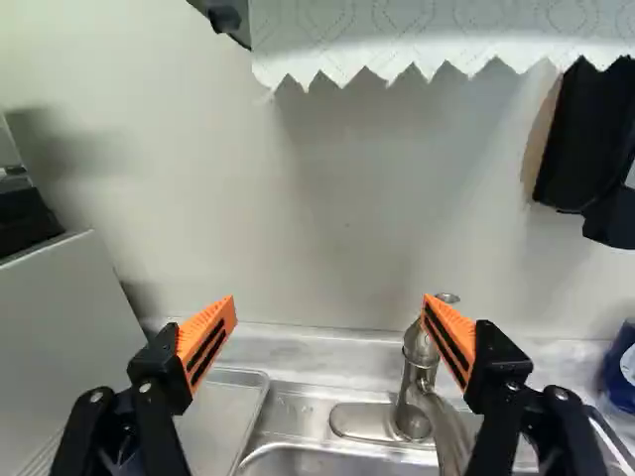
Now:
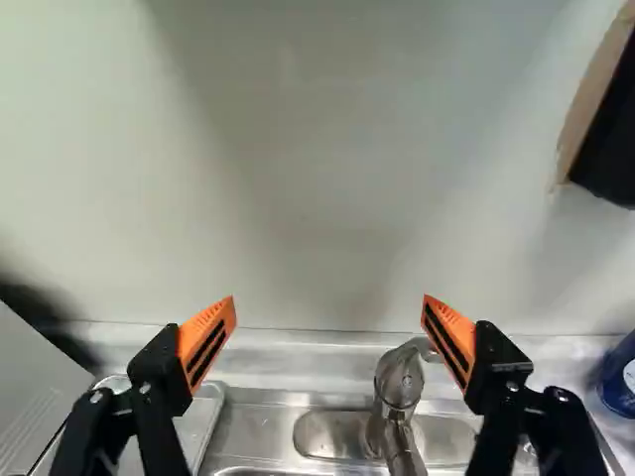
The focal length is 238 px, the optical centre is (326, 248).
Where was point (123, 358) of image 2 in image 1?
hidden
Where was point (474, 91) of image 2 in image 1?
[461, 147]
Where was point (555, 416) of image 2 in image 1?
on the gripper
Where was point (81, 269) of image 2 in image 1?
[174, 267]
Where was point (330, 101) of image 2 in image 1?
[373, 153]
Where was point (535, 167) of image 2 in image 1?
[508, 192]
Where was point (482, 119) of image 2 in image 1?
[468, 163]
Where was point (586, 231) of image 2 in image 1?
[558, 239]
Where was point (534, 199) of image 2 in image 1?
[512, 215]
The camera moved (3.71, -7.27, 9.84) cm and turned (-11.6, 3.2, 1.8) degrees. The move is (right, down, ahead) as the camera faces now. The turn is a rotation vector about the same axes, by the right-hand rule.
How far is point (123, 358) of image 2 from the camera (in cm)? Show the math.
Match in image 1: hidden, so can't triangulate
Estimated depth ≈ 41.0 cm
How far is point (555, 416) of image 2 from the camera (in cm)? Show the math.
Match in image 1: it moves with the camera, so can't triangulate
Estimated depth ≈ 9.3 cm
